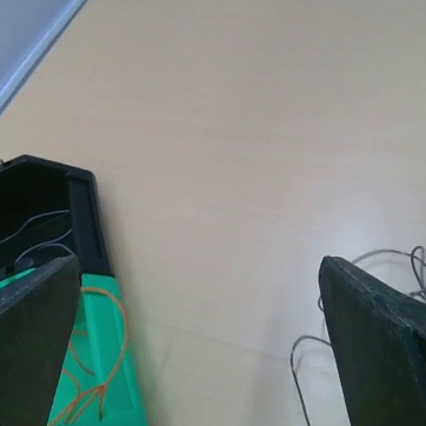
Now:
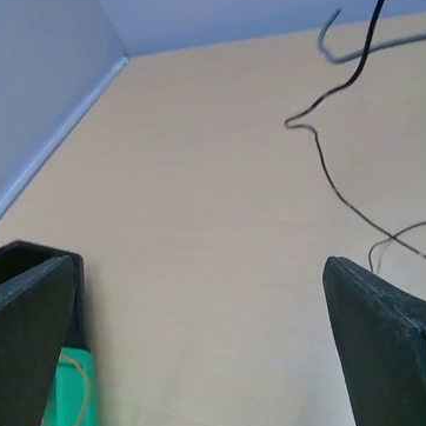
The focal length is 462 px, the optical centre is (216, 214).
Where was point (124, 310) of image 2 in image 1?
[146, 231]
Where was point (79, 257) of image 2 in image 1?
[91, 174]
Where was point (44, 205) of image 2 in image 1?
[43, 110]
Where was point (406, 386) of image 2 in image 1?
on the gripper
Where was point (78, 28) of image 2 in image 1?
out of view
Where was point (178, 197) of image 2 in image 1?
[199, 109]
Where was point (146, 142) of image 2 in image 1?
[157, 44]
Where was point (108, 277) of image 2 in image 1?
[126, 194]
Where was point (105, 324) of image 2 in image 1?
[126, 245]
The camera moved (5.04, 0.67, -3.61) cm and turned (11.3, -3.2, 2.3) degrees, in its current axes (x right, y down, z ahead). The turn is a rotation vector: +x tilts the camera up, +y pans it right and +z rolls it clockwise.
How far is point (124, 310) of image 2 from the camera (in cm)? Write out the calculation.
Same point in image 1: (146, 231)
Lens distortion: small
Corrected for the turn = (146, 231) rotated by (-11.3, 3.2, -2.3) degrees = (173, 326)
Shift in x = 173 - 124 = 49 px
Pixels from centre = 173 - 216 = -43 px
Depth = (focal length × move right - pixels from centre × move ahead) / shift = (462 × 5.04 - (-43) × (-3.61)) / 49 = (2328.48 - 155.23) / 49 = 2173.25 / 49 = 44.4 cm
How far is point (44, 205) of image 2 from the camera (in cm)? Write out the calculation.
Same point in image 1: (43, 110)
Lens distortion: small
Corrected for the turn = (43, 110) rotated by (-11.3, 3.2, -2.3) degrees = (73, 210)
Shift in x = 73 - 44 = 29 px
Pixels from centre = 73 - 216 = -143 px
Depth = (focal length × move right - pixels from centre × move ahead) / shift = (462 × 5.04 - (-143) × (-3.61)) / 29 = (2328.48 - 516.23) / 29 = 1812.25 / 29 = 62.5 cm
